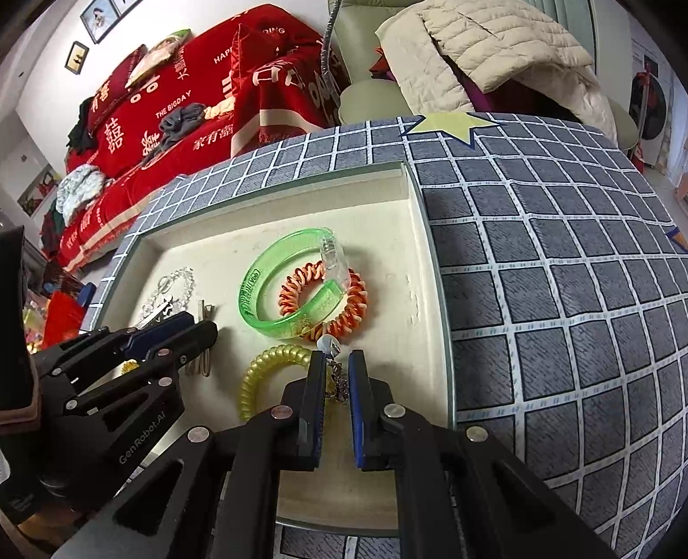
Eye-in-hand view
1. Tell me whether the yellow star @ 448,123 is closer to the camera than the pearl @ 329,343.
no
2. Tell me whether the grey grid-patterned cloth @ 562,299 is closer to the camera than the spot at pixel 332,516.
no
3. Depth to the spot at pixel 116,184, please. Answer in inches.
Somewhere near 44.1 inches.
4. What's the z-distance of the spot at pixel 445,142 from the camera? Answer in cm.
Somewhere near 24.5 centimeters.
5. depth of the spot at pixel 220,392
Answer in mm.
146 millimeters, roughly.
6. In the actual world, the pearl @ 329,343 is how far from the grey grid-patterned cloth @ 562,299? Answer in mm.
It's about 143 millimeters.
